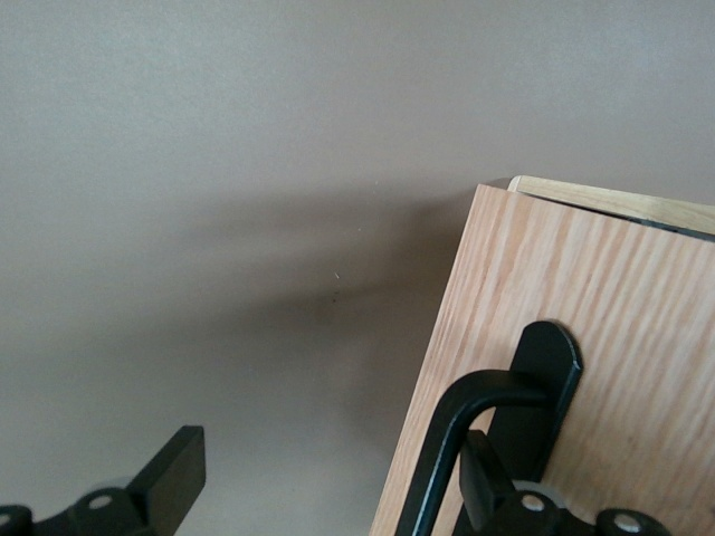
[request] Where along the depth axis is the black handle @ (444, 442), counting from the camera? Answer in a sentence.
[reply] Seen from the camera, the black handle @ (444, 442) lies at a depth of 155 mm.
[request] Where along the depth axis is the spot at pixel (273, 398), counting from the camera? Answer in a sentence.
[reply] Seen from the camera, the spot at pixel (273, 398) lies at a depth of 406 mm.
[request] Where along the depth axis is the spot at pixel (317, 103), counting from the camera? Answer in a sentence.
[reply] Seen from the camera, the spot at pixel (317, 103) lies at a depth of 337 mm.
[request] Where along the depth axis is the spot at pixel (535, 408), counting from the camera? Answer in a sentence.
[reply] Seen from the camera, the spot at pixel (535, 408) lies at a depth of 160 mm.
[request] Where along the depth axis is the spot at pixel (558, 371), counting from the camera? Answer in a sentence.
[reply] Seen from the camera, the spot at pixel (558, 371) lies at a depth of 156 mm.
[request] Where along the depth axis is the spot at pixel (463, 136), counting from the camera? Answer in a sentence.
[reply] Seen from the camera, the spot at pixel (463, 136) lies at a depth of 374 mm.
[request] Let me know the depth of the spot at pixel (559, 160). Answer in a sentence.
[reply] From the viewpoint of this photo, the spot at pixel (559, 160) is 404 mm away.
[request] Could you check if the spot at pixel (298, 299) is closer to the camera than 800 mm? Answer yes or no.
[reply] yes
